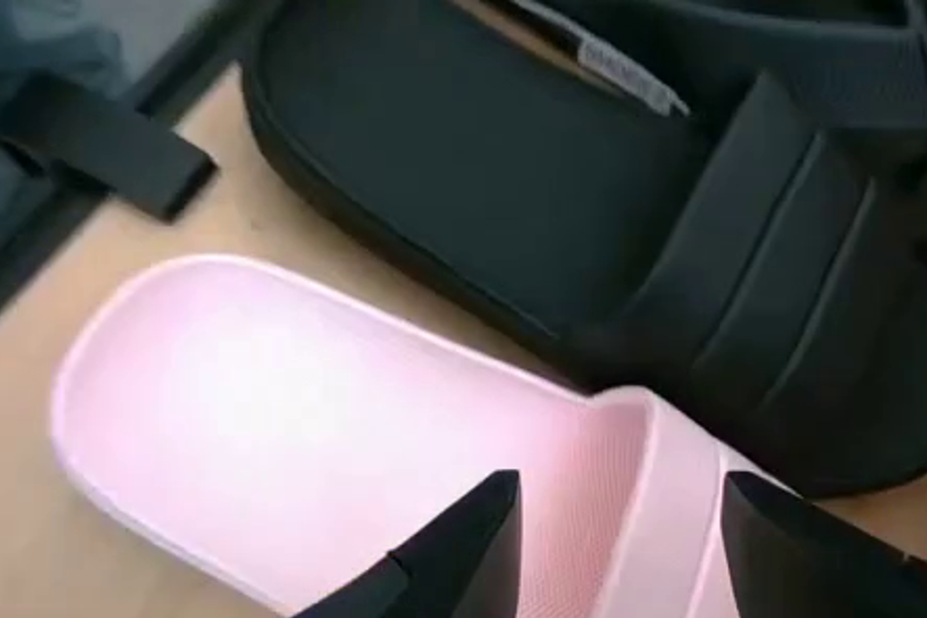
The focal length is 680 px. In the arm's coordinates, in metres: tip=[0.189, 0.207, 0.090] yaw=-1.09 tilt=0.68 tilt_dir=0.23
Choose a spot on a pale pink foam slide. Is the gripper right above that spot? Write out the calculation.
Pale pink foam slide: at (365, 472)
Spot straight below the gripper: (530, 535)
Gap right in the image ≈ -0.047 m
Gap up in the image ≈ 0.016 m
Image right, in the arm's axes = (cos(yaw), sin(yaw)) = (cos(-1.09), sin(-1.09)) = (0.462, -0.887)
Image up, in the arm's axes = (-sin(yaw), cos(yaw)) = (0.887, 0.462)
Move = gap right × image right + gap up × image up = -0.047 × (0.462, -0.887) + 0.016 × (0.887, 0.462) = (-0.008, 0.049) m
Goal = tip + move = (0.189, 0.207) + (-0.008, 0.049) = (0.181, 0.256) m
Length of the move = √((-0.008)² + 0.049²) = 0.050 m
Lined up (within 0.02 m)? 0.050 ≥ 0.02, so no
